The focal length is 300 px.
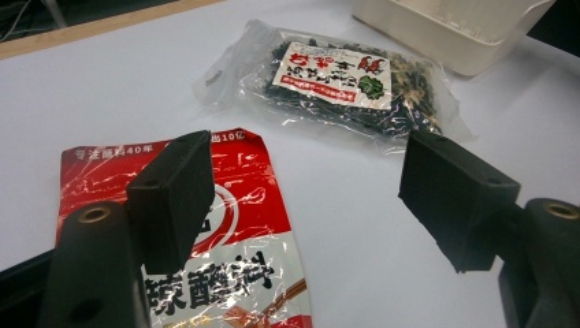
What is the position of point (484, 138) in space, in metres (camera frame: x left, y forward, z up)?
(-0.211, 0.319, 0.028)

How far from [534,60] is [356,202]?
16.22 inches

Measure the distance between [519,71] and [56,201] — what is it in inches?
22.01

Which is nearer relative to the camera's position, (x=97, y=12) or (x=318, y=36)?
(x=318, y=36)

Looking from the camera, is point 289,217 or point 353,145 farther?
point 353,145

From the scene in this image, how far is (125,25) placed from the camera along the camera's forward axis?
1.277ft

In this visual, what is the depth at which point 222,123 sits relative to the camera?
0.951 feet

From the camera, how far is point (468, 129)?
1.051 ft

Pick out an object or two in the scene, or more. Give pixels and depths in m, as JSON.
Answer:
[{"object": "red packet", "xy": [234, 246], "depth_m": 0.206}]

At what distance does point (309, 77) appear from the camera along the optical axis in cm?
31.4

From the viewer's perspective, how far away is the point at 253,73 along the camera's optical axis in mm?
313

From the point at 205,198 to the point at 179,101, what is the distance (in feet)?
0.766

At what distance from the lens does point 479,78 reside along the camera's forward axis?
1.297 ft

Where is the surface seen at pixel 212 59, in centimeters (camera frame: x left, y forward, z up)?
(9.3, 35.7, 12.7)

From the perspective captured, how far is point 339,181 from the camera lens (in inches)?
10.26

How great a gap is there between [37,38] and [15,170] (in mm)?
236

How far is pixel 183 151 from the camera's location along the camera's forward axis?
9.0 centimetres

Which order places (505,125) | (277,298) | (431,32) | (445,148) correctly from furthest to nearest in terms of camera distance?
1. (431,32)
2. (505,125)
3. (277,298)
4. (445,148)
